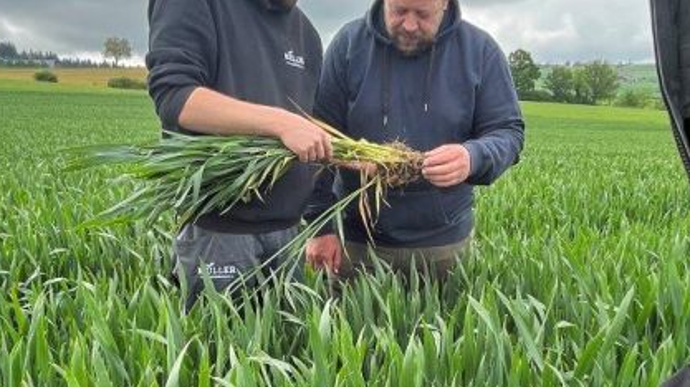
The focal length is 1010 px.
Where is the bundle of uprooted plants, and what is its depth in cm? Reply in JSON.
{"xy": [245, 174], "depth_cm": 202.8}
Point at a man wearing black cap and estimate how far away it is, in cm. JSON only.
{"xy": [247, 68], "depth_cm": 213.3}
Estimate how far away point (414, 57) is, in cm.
233.2
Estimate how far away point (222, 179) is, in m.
2.12
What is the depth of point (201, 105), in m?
1.97
